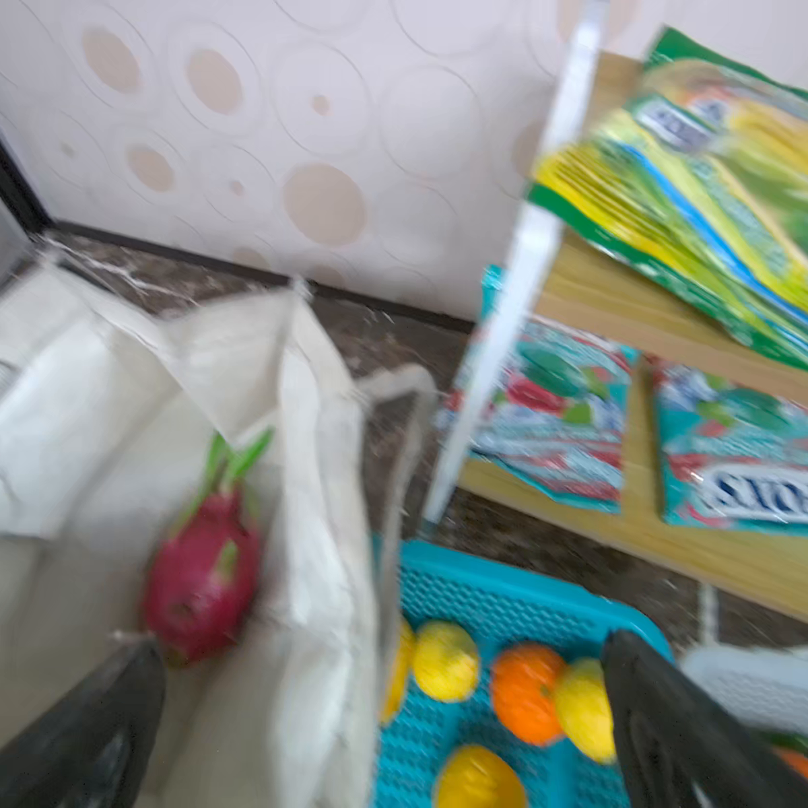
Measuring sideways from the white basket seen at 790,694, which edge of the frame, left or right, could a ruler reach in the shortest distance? Right.
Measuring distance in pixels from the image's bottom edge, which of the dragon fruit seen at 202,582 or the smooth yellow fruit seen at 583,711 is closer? The smooth yellow fruit.
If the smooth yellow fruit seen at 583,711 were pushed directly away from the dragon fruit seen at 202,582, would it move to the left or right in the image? Right.
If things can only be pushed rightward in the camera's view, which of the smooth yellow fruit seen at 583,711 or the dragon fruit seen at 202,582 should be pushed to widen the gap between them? The smooth yellow fruit.
